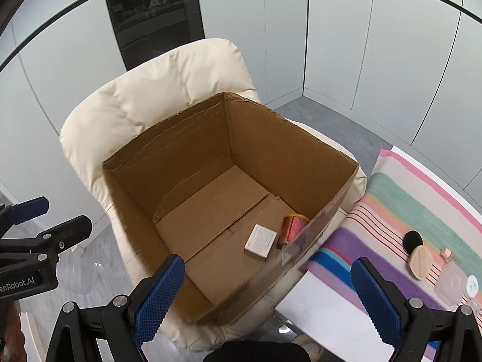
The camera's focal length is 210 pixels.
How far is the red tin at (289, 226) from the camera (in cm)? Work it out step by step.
True span ≈ 6.5 cm
Edges: (277, 240), (301, 214)
Apparent span = √((301 - 277)² + (240 - 214)²) = 35 px
Distance from the camera = focal length · true span / apparent span = 210 · 6.5 / 35 = 39.0 cm
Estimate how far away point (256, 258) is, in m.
0.399
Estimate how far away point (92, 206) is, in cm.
77.7
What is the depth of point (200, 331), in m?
0.270
